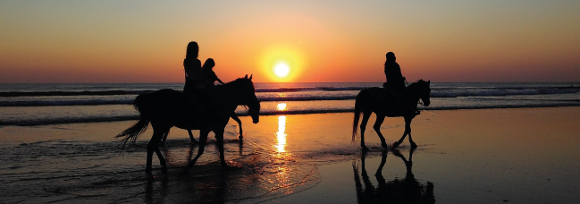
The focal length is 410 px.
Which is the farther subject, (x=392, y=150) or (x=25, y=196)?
(x=392, y=150)

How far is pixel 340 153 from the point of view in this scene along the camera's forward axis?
812 cm

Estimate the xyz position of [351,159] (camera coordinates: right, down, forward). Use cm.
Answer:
(113, 106, 748)

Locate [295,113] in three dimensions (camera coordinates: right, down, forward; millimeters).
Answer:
(234, 487, 17797)

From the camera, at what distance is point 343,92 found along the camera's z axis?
43.8 meters

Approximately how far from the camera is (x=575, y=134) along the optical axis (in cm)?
1052

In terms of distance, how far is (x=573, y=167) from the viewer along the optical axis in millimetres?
6617

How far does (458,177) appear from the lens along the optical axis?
19.7 ft

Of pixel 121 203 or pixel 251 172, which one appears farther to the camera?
pixel 251 172

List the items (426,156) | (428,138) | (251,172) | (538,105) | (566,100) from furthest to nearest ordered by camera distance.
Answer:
(566,100) > (538,105) > (428,138) > (426,156) > (251,172)

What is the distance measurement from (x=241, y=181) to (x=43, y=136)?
22.9ft

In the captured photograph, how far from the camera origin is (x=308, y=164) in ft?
23.1

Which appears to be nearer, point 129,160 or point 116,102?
point 129,160

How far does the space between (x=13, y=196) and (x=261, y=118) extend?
1087 centimetres

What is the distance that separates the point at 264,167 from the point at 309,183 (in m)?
1.31

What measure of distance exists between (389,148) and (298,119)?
6.58 metres

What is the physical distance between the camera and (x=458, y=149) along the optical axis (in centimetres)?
841

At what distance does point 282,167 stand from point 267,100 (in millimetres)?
20423

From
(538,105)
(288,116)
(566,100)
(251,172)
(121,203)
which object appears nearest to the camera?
(121,203)

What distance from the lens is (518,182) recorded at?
5727 millimetres

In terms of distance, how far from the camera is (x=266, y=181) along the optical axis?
5.80 meters

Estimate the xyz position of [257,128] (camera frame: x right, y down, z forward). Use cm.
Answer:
(-97, 79, 1229)

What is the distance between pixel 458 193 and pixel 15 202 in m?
5.27
